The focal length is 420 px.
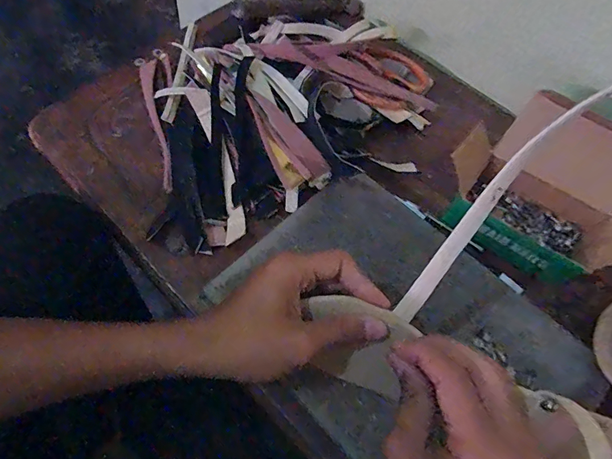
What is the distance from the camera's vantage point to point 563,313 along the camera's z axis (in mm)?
432

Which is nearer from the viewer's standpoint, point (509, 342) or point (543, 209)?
point (509, 342)

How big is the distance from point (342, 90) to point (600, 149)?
9.84 inches

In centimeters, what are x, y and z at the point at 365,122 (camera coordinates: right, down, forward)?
(6.1, -12.0, 48.6)

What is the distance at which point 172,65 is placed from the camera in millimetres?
505

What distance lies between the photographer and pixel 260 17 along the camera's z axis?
0.53 m

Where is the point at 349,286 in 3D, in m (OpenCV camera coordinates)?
(0.027, 0.039, 0.301)

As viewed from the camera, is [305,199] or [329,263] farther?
[305,199]

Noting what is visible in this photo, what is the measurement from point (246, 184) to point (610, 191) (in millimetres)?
340

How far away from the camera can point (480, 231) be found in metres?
0.45

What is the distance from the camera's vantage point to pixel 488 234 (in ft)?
1.48

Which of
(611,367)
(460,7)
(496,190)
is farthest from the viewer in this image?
(460,7)

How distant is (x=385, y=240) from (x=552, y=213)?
0.17m

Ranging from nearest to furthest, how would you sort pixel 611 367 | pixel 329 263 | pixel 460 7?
pixel 329 263 → pixel 611 367 → pixel 460 7

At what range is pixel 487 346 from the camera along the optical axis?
0.40 m

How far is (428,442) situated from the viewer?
0.25 metres

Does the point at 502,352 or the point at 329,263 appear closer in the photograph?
the point at 329,263

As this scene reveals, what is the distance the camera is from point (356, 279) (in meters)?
0.30

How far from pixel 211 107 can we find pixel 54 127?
170mm

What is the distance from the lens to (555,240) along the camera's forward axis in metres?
0.47

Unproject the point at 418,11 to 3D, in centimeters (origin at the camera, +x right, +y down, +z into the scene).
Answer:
(13.4, -27.3, 55.6)

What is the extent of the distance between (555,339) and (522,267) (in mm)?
68

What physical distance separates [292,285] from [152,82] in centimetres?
34.4
